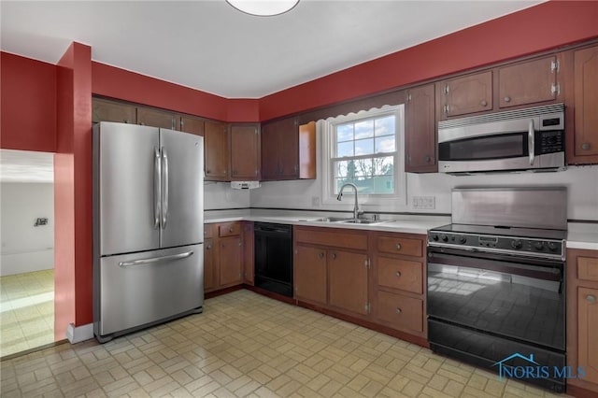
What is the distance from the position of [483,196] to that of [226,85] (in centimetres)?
303

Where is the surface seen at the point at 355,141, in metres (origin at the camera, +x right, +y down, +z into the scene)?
(0.68, -0.69, 3.74)

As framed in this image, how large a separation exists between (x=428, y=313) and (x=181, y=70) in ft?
10.9

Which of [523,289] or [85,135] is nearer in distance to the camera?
[523,289]

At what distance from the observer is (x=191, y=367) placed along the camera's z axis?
2.28 meters

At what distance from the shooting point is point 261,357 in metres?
2.41

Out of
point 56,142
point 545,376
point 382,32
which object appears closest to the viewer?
point 545,376

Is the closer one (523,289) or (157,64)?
(523,289)

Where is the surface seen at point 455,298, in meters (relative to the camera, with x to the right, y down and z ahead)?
(1.15, 0.73, 2.30)

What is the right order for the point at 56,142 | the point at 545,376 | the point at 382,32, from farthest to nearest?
the point at 56,142, the point at 382,32, the point at 545,376

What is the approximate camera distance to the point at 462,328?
7.48 ft

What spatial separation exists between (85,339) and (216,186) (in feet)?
7.61

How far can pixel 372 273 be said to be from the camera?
2799mm

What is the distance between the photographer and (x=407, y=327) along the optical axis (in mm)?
2580

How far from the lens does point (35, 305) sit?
3707 millimetres

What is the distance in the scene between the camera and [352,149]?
377cm

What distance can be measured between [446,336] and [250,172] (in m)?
2.97

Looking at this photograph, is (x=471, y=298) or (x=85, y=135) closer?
(x=471, y=298)

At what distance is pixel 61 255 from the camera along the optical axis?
9.75ft

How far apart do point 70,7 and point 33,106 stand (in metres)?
1.20

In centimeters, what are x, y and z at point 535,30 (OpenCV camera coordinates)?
(165, -117, 218)

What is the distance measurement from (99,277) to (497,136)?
3.40m

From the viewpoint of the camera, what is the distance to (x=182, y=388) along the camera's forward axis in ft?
6.65
